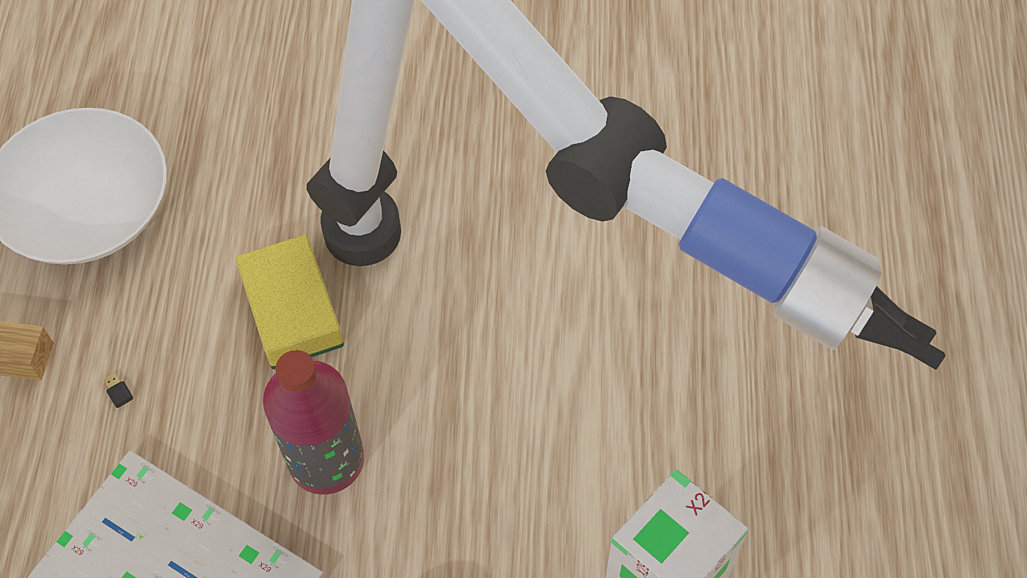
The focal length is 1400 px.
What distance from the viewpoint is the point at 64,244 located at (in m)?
1.349

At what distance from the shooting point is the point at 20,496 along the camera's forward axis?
1.232 m

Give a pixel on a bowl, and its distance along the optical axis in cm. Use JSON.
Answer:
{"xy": [78, 185], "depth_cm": 138.3}

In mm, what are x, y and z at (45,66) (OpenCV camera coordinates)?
(-487, -231, 1459)

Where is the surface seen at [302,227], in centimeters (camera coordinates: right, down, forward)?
(-20.5, -6.0, 136.2)

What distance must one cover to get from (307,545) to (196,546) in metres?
0.094

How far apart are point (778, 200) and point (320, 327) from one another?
462 millimetres

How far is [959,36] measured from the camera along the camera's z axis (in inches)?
57.67

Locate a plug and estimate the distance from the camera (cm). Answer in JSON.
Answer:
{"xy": [117, 390], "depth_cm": 127.2}

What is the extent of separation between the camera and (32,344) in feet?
4.155

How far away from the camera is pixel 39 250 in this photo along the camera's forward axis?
1.331 metres

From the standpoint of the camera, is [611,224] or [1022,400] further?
[611,224]

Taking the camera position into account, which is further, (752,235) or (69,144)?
(69,144)

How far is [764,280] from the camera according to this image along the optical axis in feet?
2.971

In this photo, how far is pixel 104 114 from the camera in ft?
4.500

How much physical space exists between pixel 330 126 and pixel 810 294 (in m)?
0.678

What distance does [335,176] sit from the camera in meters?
1.233

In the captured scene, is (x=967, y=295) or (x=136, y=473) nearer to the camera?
(x=136, y=473)

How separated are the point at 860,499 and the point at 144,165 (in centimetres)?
74.6
